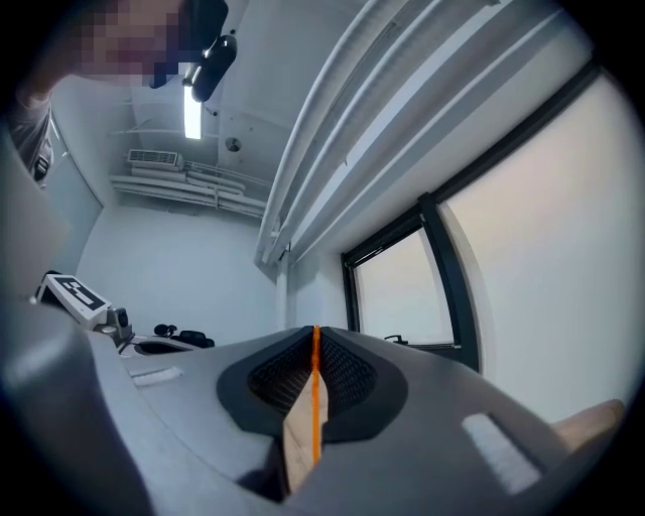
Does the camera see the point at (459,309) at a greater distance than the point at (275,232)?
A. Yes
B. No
B
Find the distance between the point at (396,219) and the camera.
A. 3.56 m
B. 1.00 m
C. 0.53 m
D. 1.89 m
B
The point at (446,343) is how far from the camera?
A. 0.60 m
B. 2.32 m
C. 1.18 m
A
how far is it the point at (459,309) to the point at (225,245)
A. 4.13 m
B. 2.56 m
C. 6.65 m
B
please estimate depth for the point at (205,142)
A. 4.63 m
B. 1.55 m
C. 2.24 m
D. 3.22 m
B
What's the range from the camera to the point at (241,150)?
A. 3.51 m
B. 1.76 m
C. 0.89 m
B
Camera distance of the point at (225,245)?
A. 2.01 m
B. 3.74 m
A
